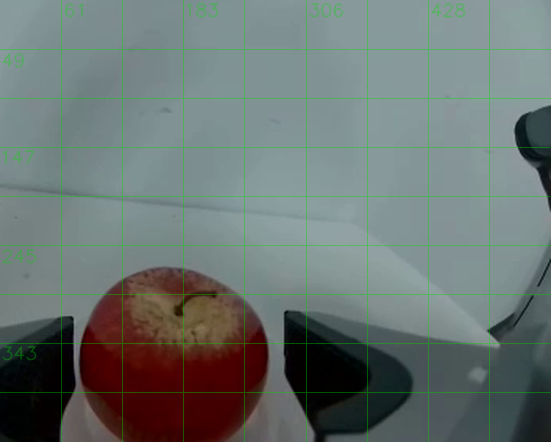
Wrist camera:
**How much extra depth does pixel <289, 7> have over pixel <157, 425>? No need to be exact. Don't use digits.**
twenty-six centimetres

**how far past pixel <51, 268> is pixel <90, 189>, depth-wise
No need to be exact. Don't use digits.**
fourteen centimetres

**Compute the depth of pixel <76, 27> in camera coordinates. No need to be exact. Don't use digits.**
twenty centimetres

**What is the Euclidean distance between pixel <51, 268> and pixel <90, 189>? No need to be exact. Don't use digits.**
nineteen centimetres

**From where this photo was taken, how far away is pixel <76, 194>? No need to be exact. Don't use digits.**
twenty-nine centimetres

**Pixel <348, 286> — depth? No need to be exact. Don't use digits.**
twenty-nine centimetres

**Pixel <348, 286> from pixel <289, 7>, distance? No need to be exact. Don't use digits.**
forty-two centimetres

